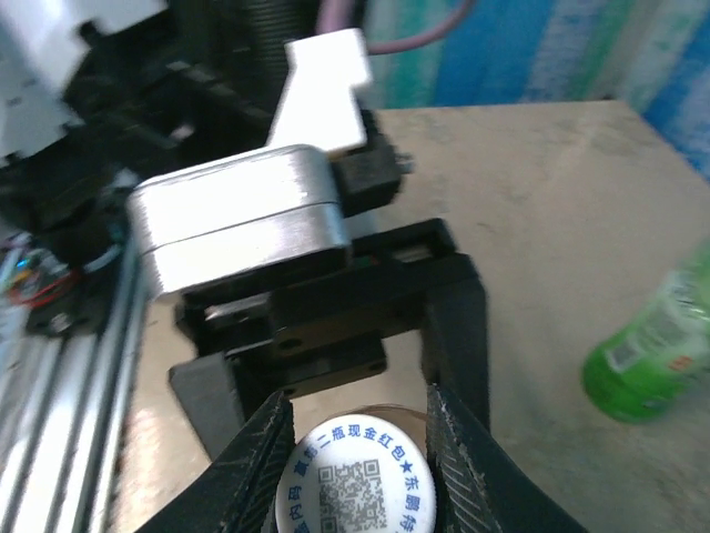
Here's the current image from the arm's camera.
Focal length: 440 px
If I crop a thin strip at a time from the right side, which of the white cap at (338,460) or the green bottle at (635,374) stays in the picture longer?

The white cap

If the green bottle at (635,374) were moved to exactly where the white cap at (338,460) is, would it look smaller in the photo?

No

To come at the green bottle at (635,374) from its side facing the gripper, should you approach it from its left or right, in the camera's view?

Left

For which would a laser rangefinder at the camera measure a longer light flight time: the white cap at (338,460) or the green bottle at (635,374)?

The green bottle

